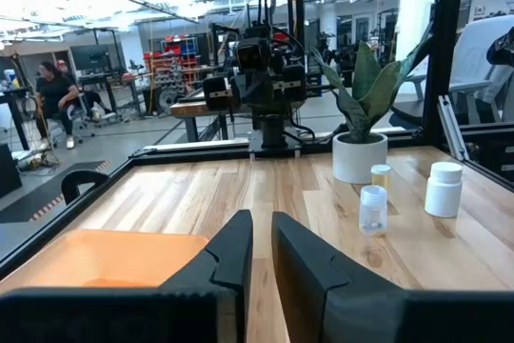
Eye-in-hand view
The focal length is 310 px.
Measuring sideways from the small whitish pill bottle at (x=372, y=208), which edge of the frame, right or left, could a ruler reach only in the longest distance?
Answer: left
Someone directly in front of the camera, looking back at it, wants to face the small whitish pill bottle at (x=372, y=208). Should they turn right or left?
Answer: left
